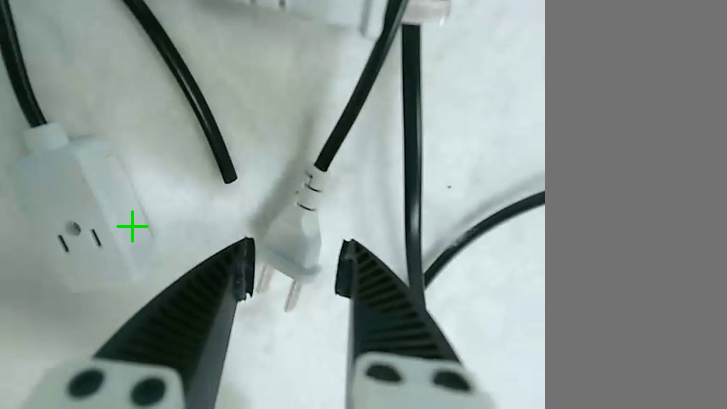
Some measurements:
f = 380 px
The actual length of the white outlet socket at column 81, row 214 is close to 6 cm.
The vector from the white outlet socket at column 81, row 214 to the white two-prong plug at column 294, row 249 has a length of 7 cm.
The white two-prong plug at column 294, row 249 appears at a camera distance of 14 cm.
